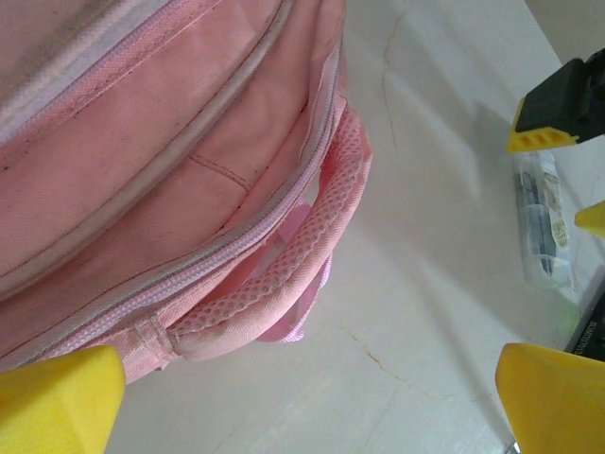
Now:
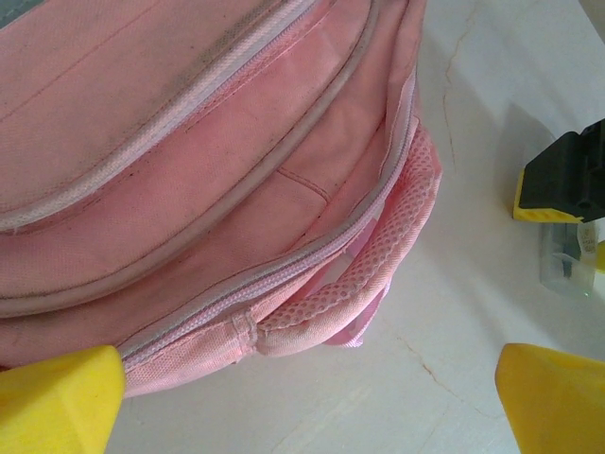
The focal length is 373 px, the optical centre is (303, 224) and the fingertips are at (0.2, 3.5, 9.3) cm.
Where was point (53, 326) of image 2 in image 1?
out of view
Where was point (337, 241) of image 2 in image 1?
[250, 233]
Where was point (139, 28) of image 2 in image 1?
out of view
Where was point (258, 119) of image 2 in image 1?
[161, 101]
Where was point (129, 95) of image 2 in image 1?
out of view
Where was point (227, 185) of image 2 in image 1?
[125, 177]
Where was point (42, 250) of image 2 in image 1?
out of view
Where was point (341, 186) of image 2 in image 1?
[263, 173]
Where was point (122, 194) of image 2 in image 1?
out of view
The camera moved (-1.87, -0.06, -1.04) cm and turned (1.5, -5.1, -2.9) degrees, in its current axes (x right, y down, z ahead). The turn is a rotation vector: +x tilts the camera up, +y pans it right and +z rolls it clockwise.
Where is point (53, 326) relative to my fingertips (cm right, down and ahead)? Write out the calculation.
In image 1: out of view, so can't triangulate
Depth ≈ 11.9 cm
Right of the camera = (x − centre x) × depth / focal length = (53 − 303) × 11.9 / 373 = -8.0 cm
Down from the camera = (y − centre y) × depth / focal length = (326 − 224) × 11.9 / 373 = 3.3 cm
From the fingertips = (right, down, depth) − fingertips = (-8.0, 3.3, 11.9) − (0.2, 3.5, 9.3) = (-8.2, -0.2, 2.6) cm
Between the fingers? no
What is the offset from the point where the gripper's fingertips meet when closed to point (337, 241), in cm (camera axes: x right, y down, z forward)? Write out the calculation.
In image 1: (250, 233)
Lens distortion: small
Corrected for the turn = (250, 233) rotated by (-1.5, 5.1, 2.9) degrees = (283, 241)
Parallax in x = 283 − 337 = -54 px
Pixels from centre = 283 − 303 = -20 px
Depth = (focal length × move right − pixels from centre × move ahead) / parallax = (373 × (-1.87) − (-20) × (-1.04)) / (-54) = (-697.51 − 20.8) / (-54) = -718.31 / (-54) = 13.3 cm
Right of the camera = (x − centre x) × depth / focal length = (337 − 303) × 13.3 / 373 = 1.2 cm
Down from the camera = (y − centre y) × depth / focal length = (241 − 224) × 13.3 / 373 = 0.6 cm
From the fingertips = (right, down, depth) − fingertips = (1.2, 0.6, 13.3) − (0.2, 3.5, 9.3) = (1.0, -2.9, 4.0) cm
Between the fingers? no
